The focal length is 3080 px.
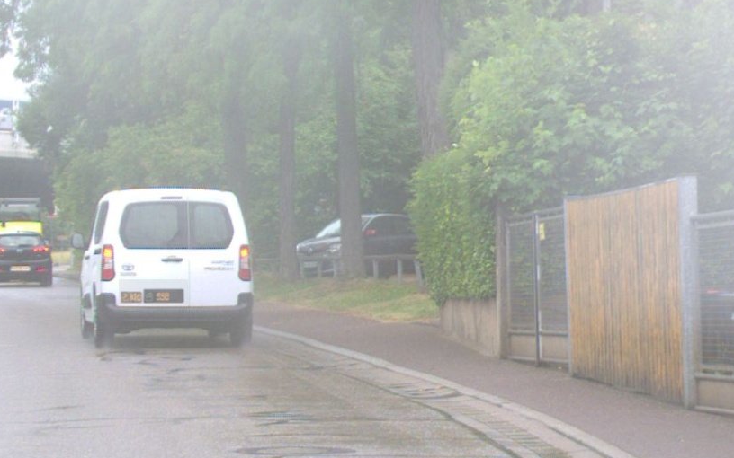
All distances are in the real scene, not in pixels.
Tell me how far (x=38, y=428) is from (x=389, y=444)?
3088 millimetres

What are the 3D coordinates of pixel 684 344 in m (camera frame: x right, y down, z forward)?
(2.39, 0.86, 23.12)

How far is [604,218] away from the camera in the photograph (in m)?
26.2

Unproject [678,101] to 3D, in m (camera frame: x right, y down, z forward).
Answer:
(3.09, -1.26, 30.52)

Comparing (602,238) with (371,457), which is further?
(602,238)

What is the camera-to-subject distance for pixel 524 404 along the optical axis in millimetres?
23717

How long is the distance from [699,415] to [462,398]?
3.23m

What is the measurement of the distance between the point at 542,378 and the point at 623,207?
6.21 ft

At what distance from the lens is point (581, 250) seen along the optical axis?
91.0ft

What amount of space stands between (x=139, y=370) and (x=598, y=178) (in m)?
5.04

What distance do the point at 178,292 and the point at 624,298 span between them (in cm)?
968

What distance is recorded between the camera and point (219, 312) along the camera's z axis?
112ft

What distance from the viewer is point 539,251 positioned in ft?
98.8

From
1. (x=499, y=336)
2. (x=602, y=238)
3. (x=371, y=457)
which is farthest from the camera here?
(x=499, y=336)

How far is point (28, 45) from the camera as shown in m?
71.5

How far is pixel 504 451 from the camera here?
61.9 feet

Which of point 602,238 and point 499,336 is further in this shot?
point 499,336

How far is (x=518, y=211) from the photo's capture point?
30392 millimetres

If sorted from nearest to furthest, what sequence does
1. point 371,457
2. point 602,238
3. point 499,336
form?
point 371,457, point 602,238, point 499,336

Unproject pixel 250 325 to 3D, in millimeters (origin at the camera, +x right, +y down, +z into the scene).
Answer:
(-1312, 1085, 34866)

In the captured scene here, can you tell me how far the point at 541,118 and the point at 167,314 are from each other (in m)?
5.79

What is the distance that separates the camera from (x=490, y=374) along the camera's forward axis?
27.4 m
